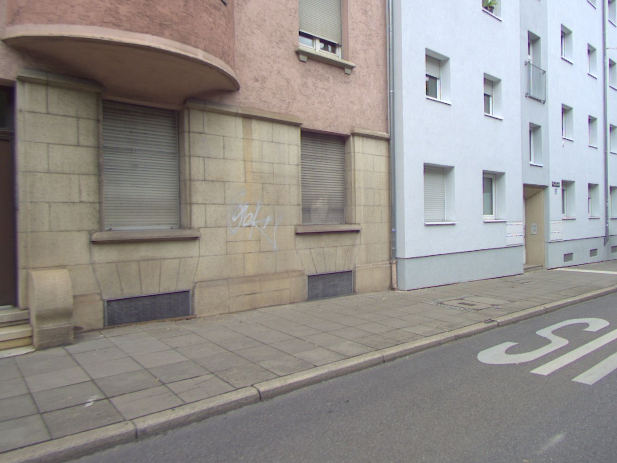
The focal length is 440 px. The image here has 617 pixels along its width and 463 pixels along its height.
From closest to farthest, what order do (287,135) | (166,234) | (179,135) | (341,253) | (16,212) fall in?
1. (16,212)
2. (166,234)
3. (179,135)
4. (287,135)
5. (341,253)

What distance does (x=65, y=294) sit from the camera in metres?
5.40

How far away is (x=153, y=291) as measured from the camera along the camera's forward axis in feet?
21.8

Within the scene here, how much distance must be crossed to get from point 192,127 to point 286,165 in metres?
1.95

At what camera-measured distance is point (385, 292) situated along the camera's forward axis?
942 centimetres

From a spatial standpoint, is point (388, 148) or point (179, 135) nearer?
point (179, 135)

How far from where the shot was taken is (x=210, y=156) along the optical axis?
23.6ft

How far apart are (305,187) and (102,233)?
405cm

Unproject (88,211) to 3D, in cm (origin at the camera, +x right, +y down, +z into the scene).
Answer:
(-302, -26, 600)

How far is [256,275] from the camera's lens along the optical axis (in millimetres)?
7725

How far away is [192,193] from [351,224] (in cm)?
360

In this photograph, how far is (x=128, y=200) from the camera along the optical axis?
6.62 meters

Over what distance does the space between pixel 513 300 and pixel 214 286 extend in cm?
581

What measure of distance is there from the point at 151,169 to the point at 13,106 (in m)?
1.91

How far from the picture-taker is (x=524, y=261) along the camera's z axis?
13.6 meters

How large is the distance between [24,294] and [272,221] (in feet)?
12.9

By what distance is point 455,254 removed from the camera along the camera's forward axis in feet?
36.9

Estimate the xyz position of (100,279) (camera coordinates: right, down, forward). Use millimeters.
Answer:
(-2893, 638, 6114)

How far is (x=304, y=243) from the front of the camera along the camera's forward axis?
8.51m

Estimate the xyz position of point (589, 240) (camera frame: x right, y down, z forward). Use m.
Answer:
(11.27, 0.35, 17.37)

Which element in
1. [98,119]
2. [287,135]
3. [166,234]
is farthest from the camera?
[287,135]

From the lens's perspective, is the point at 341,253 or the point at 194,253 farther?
the point at 341,253

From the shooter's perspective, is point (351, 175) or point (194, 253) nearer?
point (194, 253)
